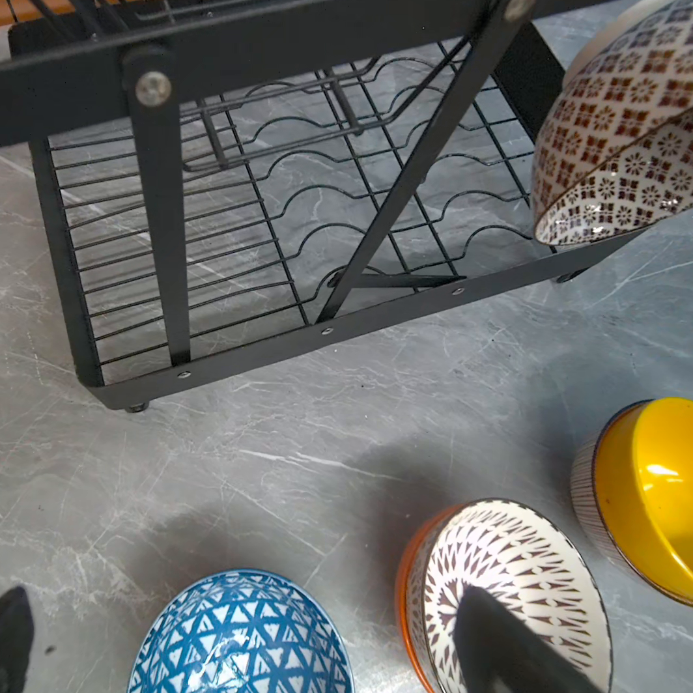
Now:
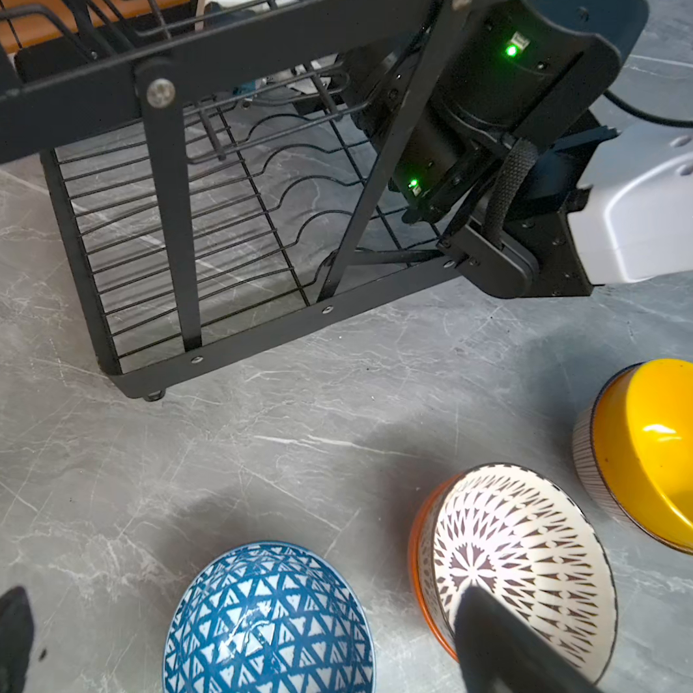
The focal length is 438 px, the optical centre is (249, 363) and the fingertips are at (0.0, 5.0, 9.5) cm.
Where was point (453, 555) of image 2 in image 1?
[442, 591]
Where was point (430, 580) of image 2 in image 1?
[417, 619]
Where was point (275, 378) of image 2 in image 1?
[265, 389]
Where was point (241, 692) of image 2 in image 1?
out of view
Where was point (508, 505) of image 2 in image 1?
[502, 541]
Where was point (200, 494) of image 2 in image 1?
[179, 509]
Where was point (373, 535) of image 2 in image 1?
[359, 562]
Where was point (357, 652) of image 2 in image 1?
out of view
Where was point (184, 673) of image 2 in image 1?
out of view
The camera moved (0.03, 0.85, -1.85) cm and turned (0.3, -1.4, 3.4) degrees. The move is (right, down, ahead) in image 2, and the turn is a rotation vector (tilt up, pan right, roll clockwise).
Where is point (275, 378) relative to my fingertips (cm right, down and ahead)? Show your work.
Same point in image 1: (265, 389)
Lens distortion: small
With the camera's turn undone = (265, 389) rotated by (-0.3, 1.4, -3.4) degrees = (277, 390)
Disparity in y = 390 - 378 = 12 px
Pixels from centre = 390 - 363 = 27 px
Depth = (focal length * move down - pixels from centre * move ahead) / disparity = (438 * 0.85 - 27 * (-1.85)) / 12 = (372.3 - (-49.95)) / 12 = 422.25 / 12 = 35.2 cm
Right of the camera = (x - centre x) * depth / focal length = (275 - 249) * 35.2 / 438 = 2.1 cm
Down from the camera = (y - centre y) * depth / focal length = (378 - 363) * 35.2 / 438 = 1.2 cm
Offset = (right, down, depth) - fingertips = (2.1, 1.2, 35.2) - (0.0, 5.0, 9.5) = (2.1, -3.8, 25.7) cm
Between the fingers? no
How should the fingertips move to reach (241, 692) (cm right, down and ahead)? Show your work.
Same point in image 1: out of view, so can't triangulate
Depth by eye ≈ 26.8 cm
Right of the camera ≈ -0.5 cm
Down from the camera ≈ 18.9 cm
Offset = (right, down, depth) - fingertips = (-0.5, 18.9, 26.8) - (0.0, 5.0, 9.5) = (-0.5, 13.9, 17.3) cm
Between the fingers? no
